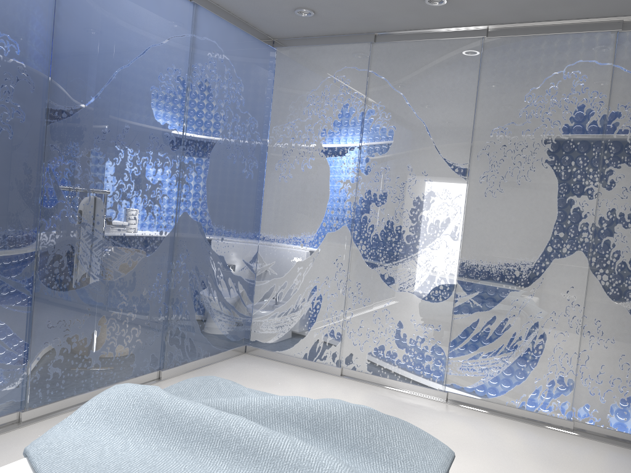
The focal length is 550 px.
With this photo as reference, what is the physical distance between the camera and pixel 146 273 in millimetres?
3702

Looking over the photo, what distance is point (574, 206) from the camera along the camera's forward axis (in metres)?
3.68

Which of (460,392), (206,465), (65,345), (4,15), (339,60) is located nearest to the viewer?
(206,465)

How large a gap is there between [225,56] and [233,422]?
3.06 metres

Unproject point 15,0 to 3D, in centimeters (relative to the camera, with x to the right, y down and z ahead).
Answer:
(-150, -118, 273)

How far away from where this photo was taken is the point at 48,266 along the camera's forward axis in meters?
3.03

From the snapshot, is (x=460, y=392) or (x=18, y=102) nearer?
(x=18, y=102)

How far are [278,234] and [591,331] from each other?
2.48 m

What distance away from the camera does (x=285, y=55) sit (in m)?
4.65

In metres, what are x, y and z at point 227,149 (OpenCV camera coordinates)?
(-0.69, -0.69, 4.30)

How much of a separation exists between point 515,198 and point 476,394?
145 cm

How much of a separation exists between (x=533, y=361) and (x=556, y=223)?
0.97 meters

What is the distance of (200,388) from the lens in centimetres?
240

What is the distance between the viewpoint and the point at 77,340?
3260 millimetres

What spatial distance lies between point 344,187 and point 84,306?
2.13 m

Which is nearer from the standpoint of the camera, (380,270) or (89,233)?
(89,233)

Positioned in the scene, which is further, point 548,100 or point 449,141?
point 449,141

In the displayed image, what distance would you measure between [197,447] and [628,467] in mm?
2690

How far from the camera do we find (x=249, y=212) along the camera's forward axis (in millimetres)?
4673

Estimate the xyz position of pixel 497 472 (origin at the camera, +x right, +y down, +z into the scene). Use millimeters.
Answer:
(989, 1284, 2969)

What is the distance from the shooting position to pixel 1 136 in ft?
8.99

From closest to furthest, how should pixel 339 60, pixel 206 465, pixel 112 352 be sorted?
1. pixel 206 465
2. pixel 112 352
3. pixel 339 60

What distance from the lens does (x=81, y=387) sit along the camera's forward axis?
3.32 meters
